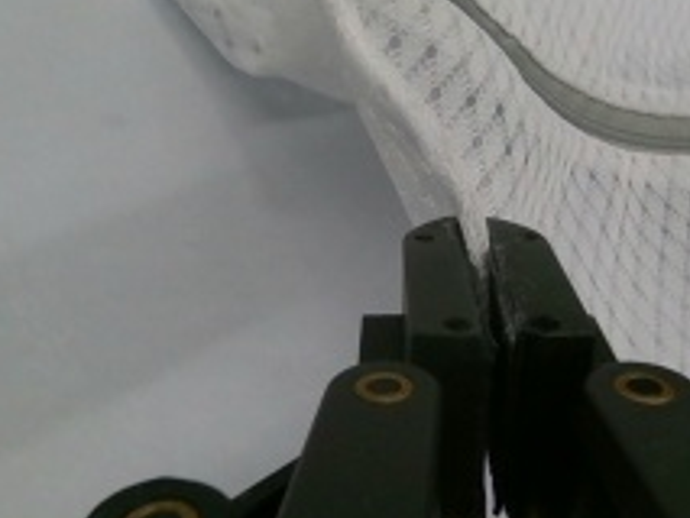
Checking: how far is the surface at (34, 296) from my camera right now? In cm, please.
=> 13.5 cm.
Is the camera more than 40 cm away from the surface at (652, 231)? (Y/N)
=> N.
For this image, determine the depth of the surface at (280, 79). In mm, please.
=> 171 mm.
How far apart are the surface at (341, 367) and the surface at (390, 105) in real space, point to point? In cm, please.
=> 5.7 cm.
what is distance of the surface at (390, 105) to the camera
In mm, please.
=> 132 mm.
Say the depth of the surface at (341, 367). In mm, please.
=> 152 mm.
